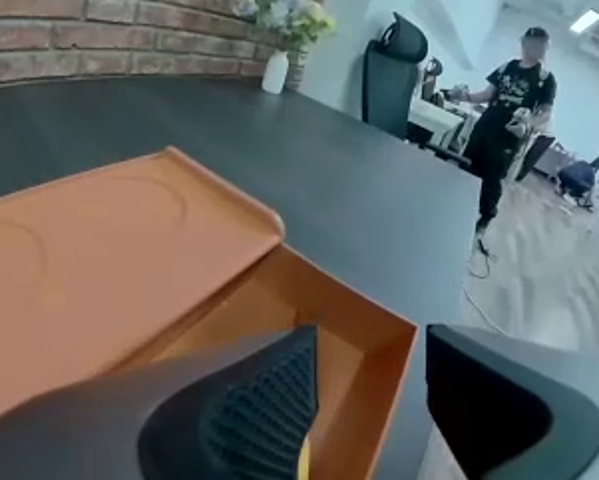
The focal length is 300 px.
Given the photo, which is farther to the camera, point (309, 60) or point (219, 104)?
point (309, 60)

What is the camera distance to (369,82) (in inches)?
36.98

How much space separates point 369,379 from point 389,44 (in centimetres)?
111.1

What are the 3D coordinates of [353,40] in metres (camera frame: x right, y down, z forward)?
(0.169, -0.712, 0.920)

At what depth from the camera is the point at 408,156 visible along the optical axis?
685 mm

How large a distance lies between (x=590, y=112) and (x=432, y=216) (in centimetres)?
544.8

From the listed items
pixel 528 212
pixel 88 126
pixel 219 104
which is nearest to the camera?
pixel 88 126

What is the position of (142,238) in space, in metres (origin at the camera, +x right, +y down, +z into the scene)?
(-0.095, 0.001, 0.180)

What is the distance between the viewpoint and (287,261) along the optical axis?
0.23 m

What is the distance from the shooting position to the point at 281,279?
242 millimetres

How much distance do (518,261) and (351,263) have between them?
88.57 inches

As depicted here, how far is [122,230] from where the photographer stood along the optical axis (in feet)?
0.59

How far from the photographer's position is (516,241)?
7.097 feet

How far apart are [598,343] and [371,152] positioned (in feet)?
6.52

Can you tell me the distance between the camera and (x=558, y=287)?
1716mm

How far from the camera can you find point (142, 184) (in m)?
0.21

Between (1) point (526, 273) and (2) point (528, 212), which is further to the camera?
(2) point (528, 212)

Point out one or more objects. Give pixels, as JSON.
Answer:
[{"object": "person", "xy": [514, 114]}, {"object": "orange box", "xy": [64, 279]}, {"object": "yellow screwdriver", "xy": [303, 471]}]
